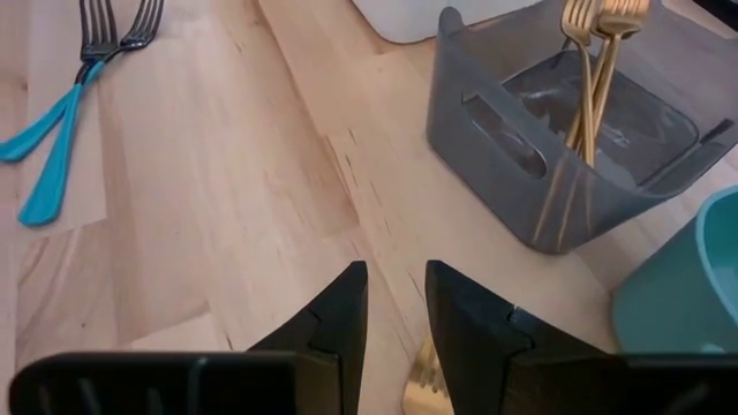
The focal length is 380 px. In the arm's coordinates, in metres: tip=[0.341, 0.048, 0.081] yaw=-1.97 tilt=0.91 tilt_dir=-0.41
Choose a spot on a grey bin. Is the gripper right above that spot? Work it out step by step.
Grey bin: at (542, 173)
Spot straight below the gripper: (384, 344)
Gap right in the image ≈ 0.079 m
Gap up in the image ≈ 0.075 m
Image right, in the arm's axes = (cos(yaw), sin(yaw)) = (cos(-1.97), sin(-1.97)) = (-0.389, -0.921)
Image up, in the arm's axes = (-sin(yaw), cos(yaw)) = (0.921, -0.389)
Move = gap right × image right + gap up × image up = 0.079 × (-0.389, -0.921) + 0.075 × (0.921, -0.389) = (0.038, -0.102) m
New position = tip + move = (0.341, 0.048) + (0.038, -0.102) = (0.379, -0.054) m
Length of the move = √(0.038² + (-0.102)²) = 0.109 m
Lined up (within 0.02 m)? 0.109 ≥ 0.02, so no
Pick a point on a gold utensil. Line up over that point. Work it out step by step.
Gold utensil: at (420, 386)
Spot straight below the gripper: (384, 344)
Gap right in the image ≈ 0.016 m
Gap up in the image ≈ -0.020 m
Image right, in the arm's axes = (cos(yaw), sin(yaw)) = (cos(-1.97), sin(-1.97)) = (-0.389, -0.921)
Image up, in the arm's axes = (-sin(yaw), cos(yaw)) = (0.921, -0.389)
Move = gap right × image right + gap up × image up = 0.016 × (-0.389, -0.921) + (-0.020) × (0.921, -0.389) = (-0.025, -0.007) m
New position = tip + move = (0.341, 0.048) + (-0.025, -0.007) = (0.316, 0.041) m
Length of the move = √((-0.025)² + (-0.007)²) = 0.026 m
Lined up before the move (within 0.02 m)? 0.026 ≥ 0.02, so no
